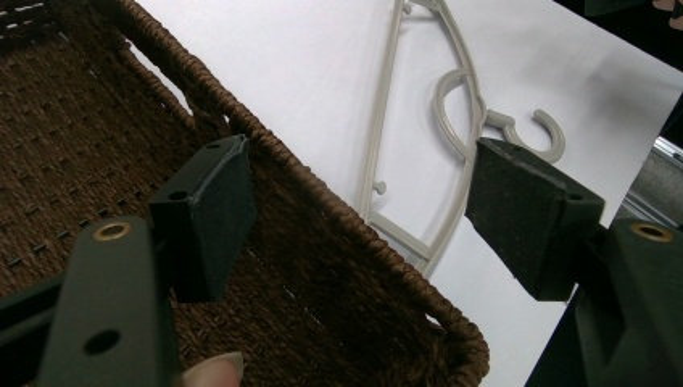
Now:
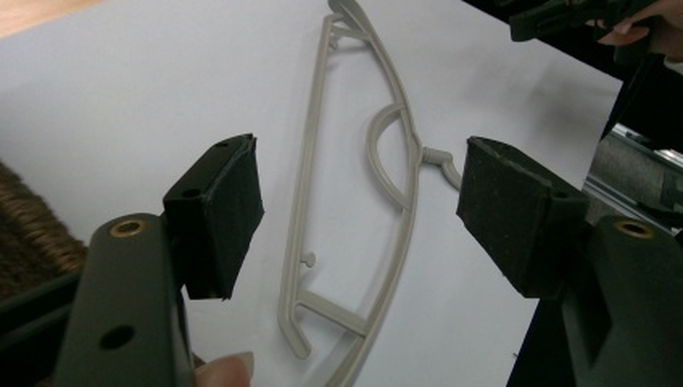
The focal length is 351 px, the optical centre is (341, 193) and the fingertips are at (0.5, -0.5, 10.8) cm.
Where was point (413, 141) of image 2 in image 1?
[477, 103]
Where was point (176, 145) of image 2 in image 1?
[258, 80]
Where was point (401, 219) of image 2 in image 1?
[463, 169]
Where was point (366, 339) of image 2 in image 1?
[429, 262]
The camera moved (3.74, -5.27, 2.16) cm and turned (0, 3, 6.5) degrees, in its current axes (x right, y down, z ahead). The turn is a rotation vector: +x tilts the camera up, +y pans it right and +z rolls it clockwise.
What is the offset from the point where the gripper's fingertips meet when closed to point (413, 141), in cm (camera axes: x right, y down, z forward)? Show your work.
Same point in image 1: (477, 103)
Lens distortion: small
Without the rotation = (477, 103) rotated by (0, -3, -6.5) degrees = (446, 91)
Shift in y = 91 - 141 = -50 px
Pixels from centre = 91 - 193 = -102 px
Depth = (focal length * move down - pixels from centre * move ahead) / shift = (351 * (-5.27) - (-102) * 2.16) / (-50) = (-1849.77 - (-220.32)) / (-50) = -1629.45 / (-50) = 32.6 cm
Right of the camera = (x - centre x) * depth / focal length = (413 - 341) * 32.6 / 351 = 6.7 cm
Down from the camera = (y - centre y) * depth / focal length = (141 - 193) * 32.6 / 351 = -4.8 cm
From the fingertips = (right, down, depth) - fingertips = (6.7, -4.8, 32.6) - (0.5, -0.5, 10.8) = (6.2, -4.3, 21.8) cm
Is that point where the fingertips would close? no
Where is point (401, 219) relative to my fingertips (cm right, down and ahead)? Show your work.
Same point in image 1: (463, 169)
Lens distortion: small
Without the rotation = (463, 169) rotated by (0, -3, -6.5) degrees = (439, 157)
Shift in y = 157 - 219 = -62 px
Pixels from centre = 157 - 193 = -36 px
Depth = (focal length * move down - pixels from centre * move ahead) / shift = (351 * (-5.27) - (-36) * 2.16) / (-62) = (-1849.77 - (-77.76)) / (-62) = -1772.01 / (-62) = 28.6 cm
Right of the camera = (x - centre x) * depth / focal length = (401 - 341) * 28.6 / 351 = 4.9 cm
Down from the camera = (y - centre y) * depth / focal length = (219 - 193) * 28.6 / 351 = 2.1 cm
From the fingertips = (right, down, depth) - fingertips = (4.9, 2.1, 28.6) - (0.5, -0.5, 10.8) = (4.4, 2.6, 17.8) cm
Is that point where the fingertips would close? no
